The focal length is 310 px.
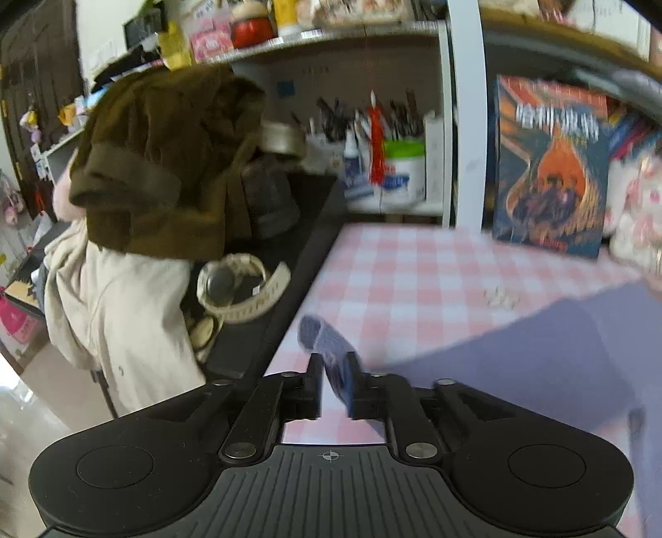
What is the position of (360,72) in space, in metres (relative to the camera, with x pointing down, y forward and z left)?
(-0.460, 0.552, -0.060)

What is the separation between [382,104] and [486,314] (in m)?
0.495

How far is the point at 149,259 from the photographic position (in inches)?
11.54

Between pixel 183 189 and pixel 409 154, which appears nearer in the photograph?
pixel 183 189

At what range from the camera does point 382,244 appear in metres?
0.413

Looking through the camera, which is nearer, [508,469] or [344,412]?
[508,469]

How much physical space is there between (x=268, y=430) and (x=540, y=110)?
17.60 inches

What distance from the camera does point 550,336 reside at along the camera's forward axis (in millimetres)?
235

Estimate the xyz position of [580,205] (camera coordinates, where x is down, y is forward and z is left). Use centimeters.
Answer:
(-10.6, 30.3, -33.1)

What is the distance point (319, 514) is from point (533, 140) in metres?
0.440

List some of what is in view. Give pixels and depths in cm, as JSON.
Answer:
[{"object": "pink checked tablecloth", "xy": [413, 282], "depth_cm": 34.1}, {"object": "watch", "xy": [240, 289], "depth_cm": 30.8}, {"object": "lavender cloth", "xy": [538, 364], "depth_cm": 21.6}, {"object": "book", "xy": [550, 165], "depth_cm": 30.9}]

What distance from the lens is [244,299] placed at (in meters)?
0.298

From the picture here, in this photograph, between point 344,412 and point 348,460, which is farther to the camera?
point 344,412

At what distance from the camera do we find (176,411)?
2.86 inches

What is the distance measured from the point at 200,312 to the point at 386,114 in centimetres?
51.3

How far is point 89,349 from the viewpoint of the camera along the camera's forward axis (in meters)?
0.304

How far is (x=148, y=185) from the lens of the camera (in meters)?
0.251

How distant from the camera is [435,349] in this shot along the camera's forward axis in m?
0.260
